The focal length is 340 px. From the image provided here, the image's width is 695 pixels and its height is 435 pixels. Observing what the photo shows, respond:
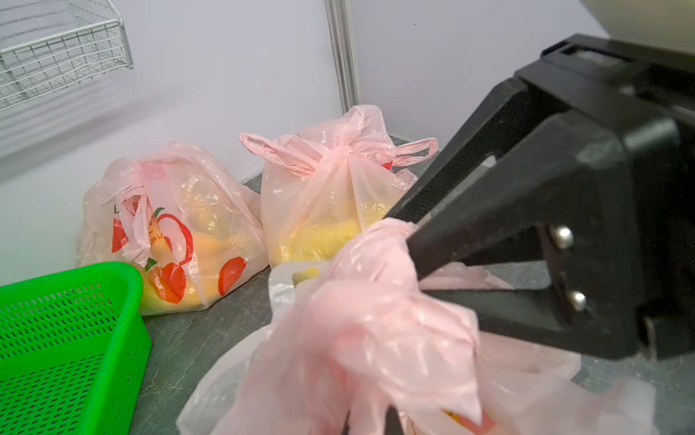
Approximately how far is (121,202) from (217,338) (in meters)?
0.196

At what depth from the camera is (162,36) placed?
555 millimetres

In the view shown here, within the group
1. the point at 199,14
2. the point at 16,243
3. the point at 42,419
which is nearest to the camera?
the point at 42,419

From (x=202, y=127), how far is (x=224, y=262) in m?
0.304

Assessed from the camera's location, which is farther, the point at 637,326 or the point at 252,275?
the point at 252,275

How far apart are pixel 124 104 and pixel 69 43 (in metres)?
0.209

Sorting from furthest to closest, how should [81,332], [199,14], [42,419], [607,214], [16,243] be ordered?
[199,14], [16,243], [81,332], [42,419], [607,214]

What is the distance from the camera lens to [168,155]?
0.471 metres

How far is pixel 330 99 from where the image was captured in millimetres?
836

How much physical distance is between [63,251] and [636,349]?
69.0cm

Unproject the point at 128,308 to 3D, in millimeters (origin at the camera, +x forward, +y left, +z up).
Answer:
(358, 225, -89)

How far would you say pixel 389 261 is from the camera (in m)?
0.095

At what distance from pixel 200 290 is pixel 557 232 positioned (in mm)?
422

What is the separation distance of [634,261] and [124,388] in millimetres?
417

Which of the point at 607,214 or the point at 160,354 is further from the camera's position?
the point at 160,354

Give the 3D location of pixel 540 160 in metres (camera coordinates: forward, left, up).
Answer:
(0.080, -0.046, 0.013)

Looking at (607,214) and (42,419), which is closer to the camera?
(607,214)

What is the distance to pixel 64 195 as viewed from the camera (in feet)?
1.732

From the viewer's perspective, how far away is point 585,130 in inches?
3.00

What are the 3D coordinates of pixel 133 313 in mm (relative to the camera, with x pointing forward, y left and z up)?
(359, 221, -94)

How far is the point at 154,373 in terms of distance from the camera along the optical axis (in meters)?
0.404

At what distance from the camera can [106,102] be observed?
53.1cm

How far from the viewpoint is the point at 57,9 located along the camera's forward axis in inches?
17.89
